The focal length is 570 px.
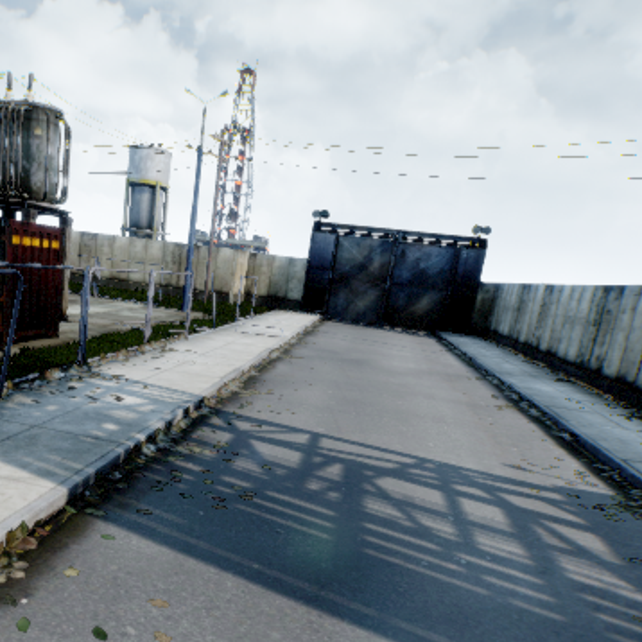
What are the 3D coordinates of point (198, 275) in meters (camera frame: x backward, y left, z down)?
(-37.95, 8.26, -2.91)

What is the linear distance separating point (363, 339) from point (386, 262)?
1233cm

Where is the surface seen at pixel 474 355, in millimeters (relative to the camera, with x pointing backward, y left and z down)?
(-26681, -6492, 1721)

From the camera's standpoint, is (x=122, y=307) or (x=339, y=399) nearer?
(x=339, y=399)

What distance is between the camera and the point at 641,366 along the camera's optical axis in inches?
706

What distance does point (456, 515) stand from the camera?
751 centimetres

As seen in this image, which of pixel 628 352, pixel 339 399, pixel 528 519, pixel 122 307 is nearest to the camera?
pixel 528 519

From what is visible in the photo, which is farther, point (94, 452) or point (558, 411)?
point (558, 411)

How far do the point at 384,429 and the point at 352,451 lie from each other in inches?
78.4

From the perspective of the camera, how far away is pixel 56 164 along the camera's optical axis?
17532 millimetres

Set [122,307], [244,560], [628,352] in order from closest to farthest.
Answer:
[244,560], [628,352], [122,307]

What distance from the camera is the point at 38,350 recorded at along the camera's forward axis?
42.8 ft

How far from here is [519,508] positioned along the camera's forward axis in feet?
26.9

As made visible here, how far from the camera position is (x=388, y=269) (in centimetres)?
4044

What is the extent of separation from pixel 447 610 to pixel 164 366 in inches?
387

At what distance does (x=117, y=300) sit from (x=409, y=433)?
2428 cm

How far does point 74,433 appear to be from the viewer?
7537mm

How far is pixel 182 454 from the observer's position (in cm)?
800

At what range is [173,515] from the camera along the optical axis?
235 inches

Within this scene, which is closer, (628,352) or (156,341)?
(156,341)

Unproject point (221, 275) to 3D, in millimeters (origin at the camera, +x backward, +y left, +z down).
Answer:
(-37837, 6670, -2866)

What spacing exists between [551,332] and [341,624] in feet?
78.5

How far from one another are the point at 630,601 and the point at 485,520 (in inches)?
71.6
